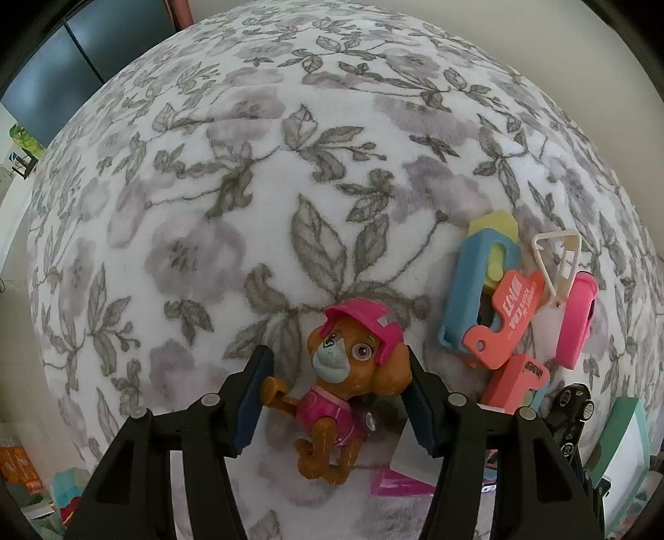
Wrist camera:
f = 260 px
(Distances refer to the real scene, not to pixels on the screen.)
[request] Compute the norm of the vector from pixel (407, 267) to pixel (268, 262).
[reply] Close to 72mm.
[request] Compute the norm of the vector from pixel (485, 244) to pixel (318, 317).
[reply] Close to 94mm.
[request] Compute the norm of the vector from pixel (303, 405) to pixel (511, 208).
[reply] Close to 174mm.
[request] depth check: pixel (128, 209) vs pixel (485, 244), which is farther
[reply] Pixel (128, 209) is farther.
